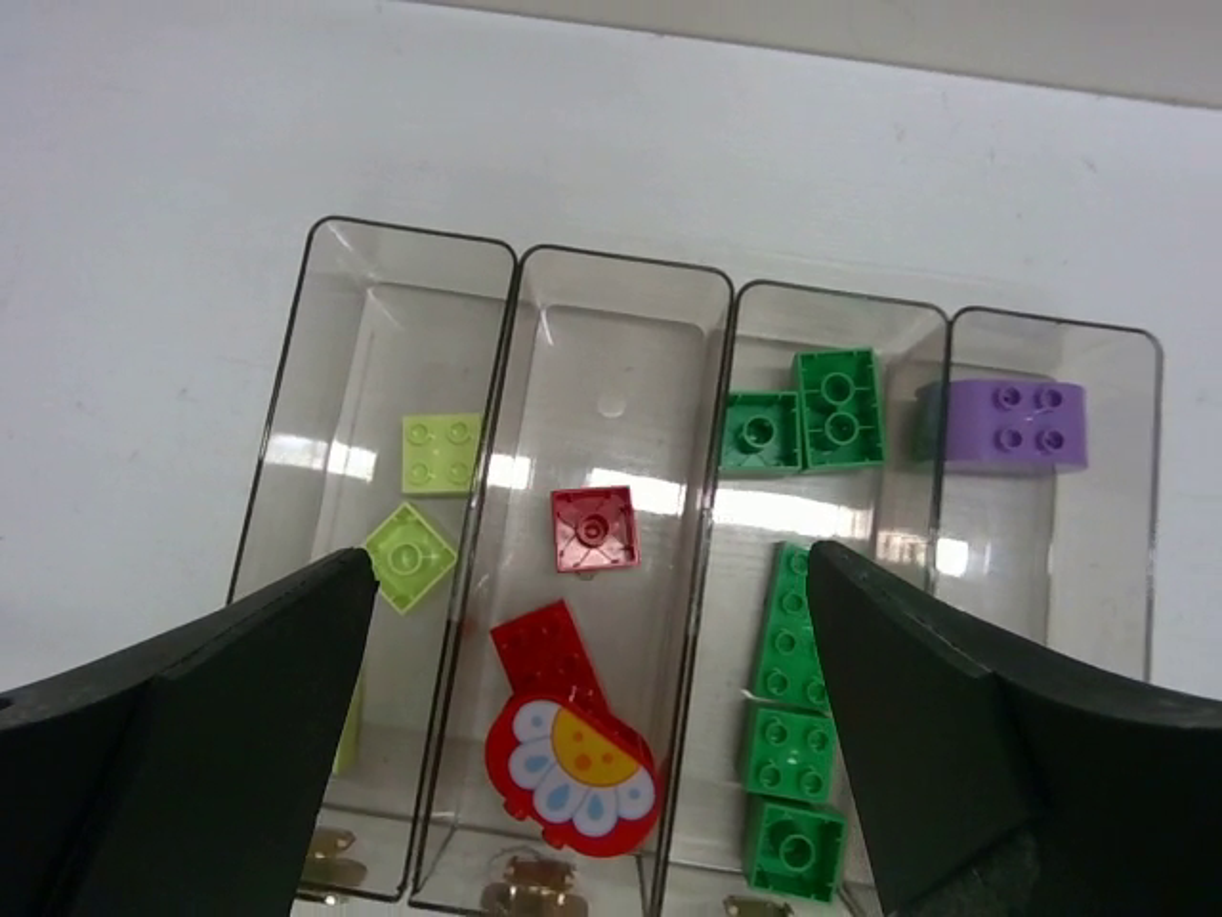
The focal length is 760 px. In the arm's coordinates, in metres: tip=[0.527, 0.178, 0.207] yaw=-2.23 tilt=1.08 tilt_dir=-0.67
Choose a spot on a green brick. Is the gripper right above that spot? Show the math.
Green brick: pixel (837, 381)
Spot straight below the gripper: (597, 595)
Error right in the image ≈ 0.098 m
Error up in the image ≈ 0.084 m
Image right, in the arm's axes = (cos(yaw), sin(yaw)) = (cos(-2.23), sin(-2.23)) = (-0.612, -0.790)
Image up, in the arm's axes = (-sin(yaw), cos(yaw)) = (0.790, -0.612)
Move = error right × image right + error up × image up = 0.098 × (-0.612, -0.790) + 0.084 × (0.790, -0.612) = (0.006, -0.129) m
Goal = tip + move = (0.527, 0.178) + (0.006, -0.129) = (0.533, 0.049) m
Distance to move = √(0.006² + (-0.129)²) = 0.129 m
Lined up (within 0.02 m)? 0.129 ≥ 0.02, so no
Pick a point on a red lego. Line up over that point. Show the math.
Red lego: pixel (596, 520)
Spot straight below the gripper: (597, 595)
Error right in the image ≈ 0.000 m
Error up in the image ≈ 0.029 m
Image right, in the arm's axes = (cos(yaw), sin(yaw)) = (cos(-2.23), sin(-2.23)) = (-0.612, -0.790)
Image up, in the arm's axes = (-sin(yaw), cos(yaw)) = (0.790, -0.612)
Move = error right × image right + error up × image up = 0.000 × (-0.612, -0.790) + 0.029 × (0.790, -0.612) = (0.023, -0.018) m
Goal = tip + move = (0.527, 0.178) + (0.023, -0.018) = (0.550, 0.160) m
Distance to move = √(0.023² + (-0.018)²) = 0.029 m
Lined up before the move (within 0.02 m)? 0.029 ≥ 0.02, so no
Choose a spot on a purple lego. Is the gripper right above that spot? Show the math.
Purple lego: pixel (1007, 425)
Spot straight below the gripper: (597, 595)
Error right in the image ≈ 0.157 m
Error up in the image ≈ 0.061 m
Image right, in the arm's axes = (cos(yaw), sin(yaw)) = (cos(-2.23), sin(-2.23)) = (-0.612, -0.790)
Image up, in the arm's axes = (-sin(yaw), cos(yaw)) = (0.790, -0.612)
Move = error right × image right + error up × image up = 0.157 × (-0.612, -0.790) + 0.061 × (0.790, -0.612) = (-0.048, -0.161) m
Goal = tip + move = (0.527, 0.178) + (-0.048, -0.161) = (0.479, 0.017) m
Distance to move = √((-0.048)² + (-0.161)²) = 0.168 m
Lined up (within 0.02 m)? 0.168 ≥ 0.02, so no
